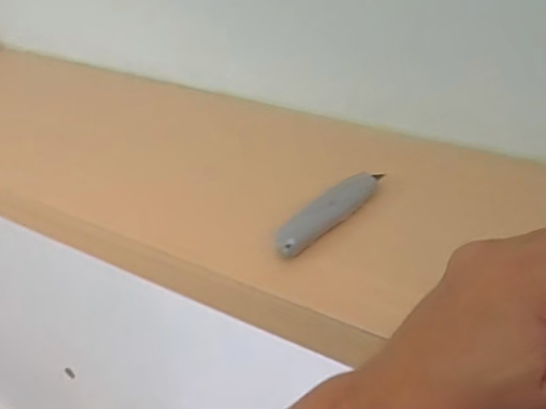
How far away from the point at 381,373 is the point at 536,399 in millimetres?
62

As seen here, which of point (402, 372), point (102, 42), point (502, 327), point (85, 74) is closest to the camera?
point (502, 327)

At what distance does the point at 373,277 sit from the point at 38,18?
0.847 meters

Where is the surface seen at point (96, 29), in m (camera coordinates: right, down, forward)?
(-0.318, -0.314, 0.979)

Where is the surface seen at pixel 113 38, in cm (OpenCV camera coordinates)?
(-28.5, -29.7, 97.5)

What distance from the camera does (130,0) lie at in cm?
95.3

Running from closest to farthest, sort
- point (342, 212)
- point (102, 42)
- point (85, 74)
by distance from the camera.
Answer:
point (342, 212), point (85, 74), point (102, 42)

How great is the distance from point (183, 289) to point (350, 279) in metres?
0.138

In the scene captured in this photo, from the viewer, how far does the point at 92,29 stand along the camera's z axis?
3.212 ft

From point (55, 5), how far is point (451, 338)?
0.980 metres

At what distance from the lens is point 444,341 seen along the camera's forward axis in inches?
8.54

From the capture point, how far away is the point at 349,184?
50.4cm

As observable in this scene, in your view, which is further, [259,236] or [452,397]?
[259,236]

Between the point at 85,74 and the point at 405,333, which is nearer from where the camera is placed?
the point at 405,333

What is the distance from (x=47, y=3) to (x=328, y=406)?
962mm

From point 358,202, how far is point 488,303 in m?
0.295

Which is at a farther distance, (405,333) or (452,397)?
(405,333)

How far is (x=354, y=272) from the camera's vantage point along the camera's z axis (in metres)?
0.432

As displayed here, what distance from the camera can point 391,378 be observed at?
0.751ft

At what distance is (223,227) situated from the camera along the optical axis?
0.559 metres

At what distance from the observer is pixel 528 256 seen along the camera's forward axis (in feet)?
0.676

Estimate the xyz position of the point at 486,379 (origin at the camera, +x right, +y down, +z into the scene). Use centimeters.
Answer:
(7.8, 6.4, 19.9)

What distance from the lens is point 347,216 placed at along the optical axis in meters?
0.487
